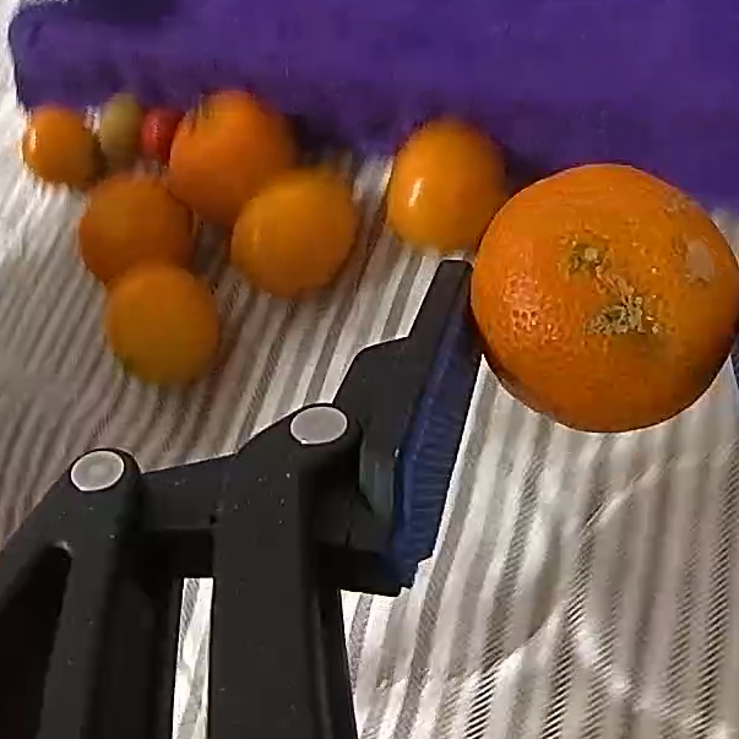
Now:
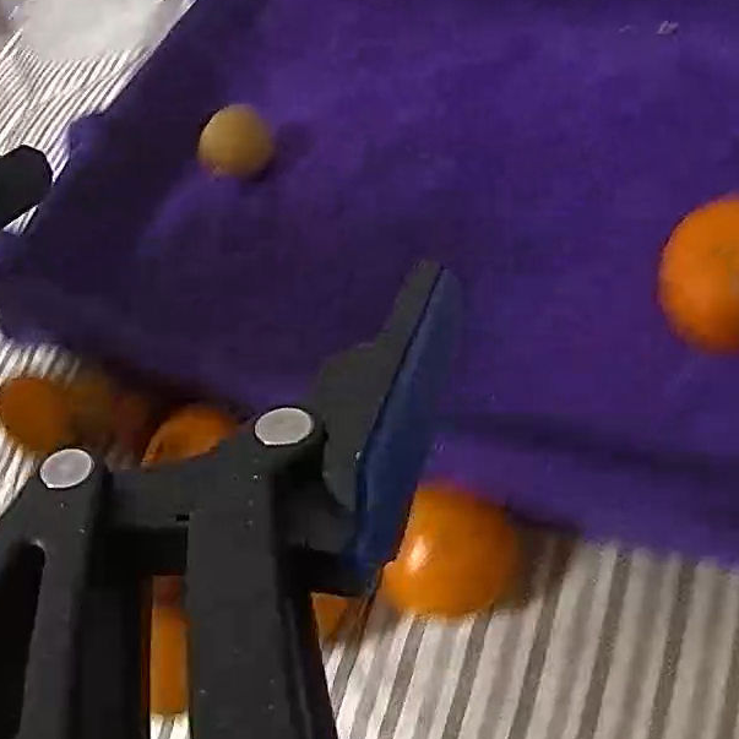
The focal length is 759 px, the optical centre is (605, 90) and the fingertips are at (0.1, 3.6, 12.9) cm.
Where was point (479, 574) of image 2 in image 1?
[470, 194]
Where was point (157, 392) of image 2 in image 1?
[183, 106]
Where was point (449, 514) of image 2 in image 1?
[444, 149]
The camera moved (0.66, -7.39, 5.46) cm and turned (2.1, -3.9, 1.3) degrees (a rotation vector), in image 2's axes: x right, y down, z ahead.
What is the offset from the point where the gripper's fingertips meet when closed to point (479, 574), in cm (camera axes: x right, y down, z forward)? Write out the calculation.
Match in image 1: (470, 194)
Lens distortion: too large to triangulate
Depth by eye ≈ 14.4 cm
Right of the camera ≈ -2.8 cm
Down from the camera ≈ 10.9 cm
Offset = (right, down, depth) - fingertips = (-2.8, 10.9, 14.4) - (0.1, 3.6, 12.9) = (-2.9, 7.3, 1.5) cm
Is that point where the fingertips would close? no
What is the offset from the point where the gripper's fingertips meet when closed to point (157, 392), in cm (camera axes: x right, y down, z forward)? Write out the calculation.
Match in image 1: (183, 106)
Lens distortion: too large to triangulate
Depth by eye ≈ 18.7 cm
Right of the camera ≈ -13.6 cm
Down from the camera ≈ 9.2 cm
Offset = (right, down, depth) - fingertips = (-13.6, 9.2, 18.7) - (0.1, 3.6, 12.9) = (-13.7, 5.6, 5.8) cm
Is that point where the fingertips would close? no
